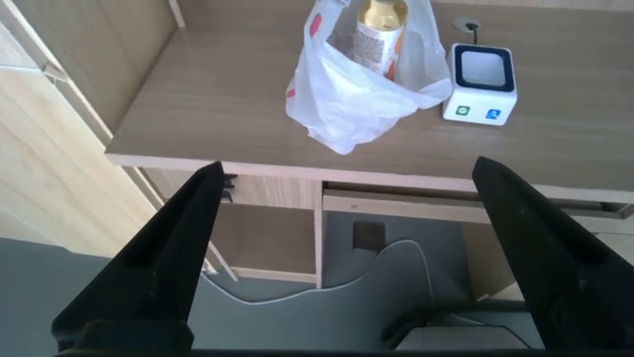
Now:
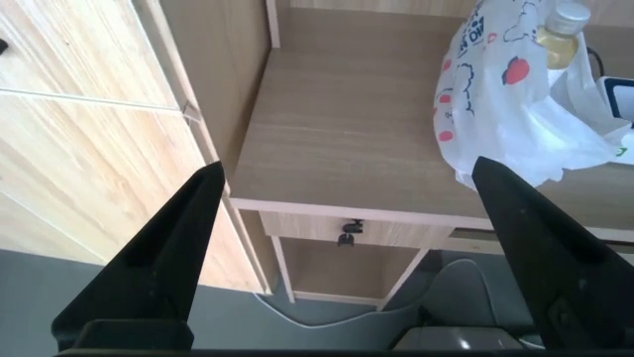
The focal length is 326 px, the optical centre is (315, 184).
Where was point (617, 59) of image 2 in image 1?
[499, 35]
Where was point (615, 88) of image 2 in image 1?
[464, 54]
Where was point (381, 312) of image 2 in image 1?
[322, 290]
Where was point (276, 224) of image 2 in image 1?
[165, 182]
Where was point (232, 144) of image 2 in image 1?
[122, 110]
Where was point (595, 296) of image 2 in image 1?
on the gripper
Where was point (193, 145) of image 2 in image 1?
[67, 104]
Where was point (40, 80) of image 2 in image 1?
out of view
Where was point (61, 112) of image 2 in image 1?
out of view
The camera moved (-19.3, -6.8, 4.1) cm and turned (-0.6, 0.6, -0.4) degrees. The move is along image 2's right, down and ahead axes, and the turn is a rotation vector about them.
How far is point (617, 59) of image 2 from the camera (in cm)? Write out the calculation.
Match in image 1: (499, 35)
Lens distortion: small
With the camera's turn undone = (499, 35) rotated by (0.6, -0.6, 0.4) degrees = (496, 33)
Disparity in x = 496 - 617 = -121 px
Pixels from centre = 496 - 315 = 181 px
Depth = (focal length * move right - pixels from centre * move ahead) / disparity = (326 * (-19.3) - 181 * 4.1) / (-121) = (-6291.8 - 742.1) / (-121) = -7033.9 / (-121) = 58.1 cm
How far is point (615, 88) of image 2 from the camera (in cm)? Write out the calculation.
Match in image 1: (464, 54)
Lens distortion: small
With the camera's turn undone = (464, 54) rotated by (0.6, -0.6, 0.4) degrees = (461, 52)
Disparity in x = 461 - 615 = -154 px
Pixels from centre = 461 - 315 = 146 px
Depth = (focal length * move right - pixels from centre * move ahead) / disparity = (326 * (-19.3) - 146 * 4.1) / (-154) = (-6291.8 - 598.6) / (-154) = -6890.4 / (-154) = 44.7 cm
